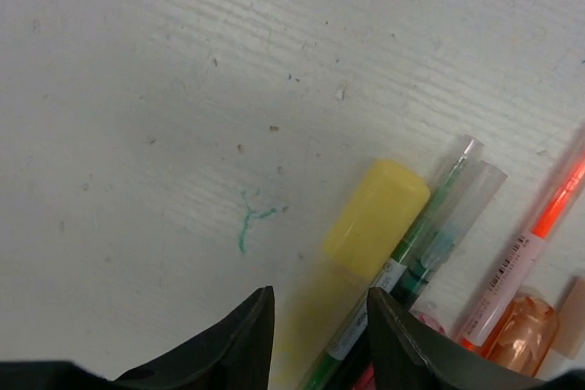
> If I poke the right side of the chunky yellow highlighter near (385,202), as seen in the image, does it move closer to the thin orange pen near (484,323)?
No
> So that the arms' paths don't cross, which object should the left-hand arm in the image handle, the thin orange pen near (484,323) or the chunky yellow highlighter near (385,202)?
The chunky yellow highlighter
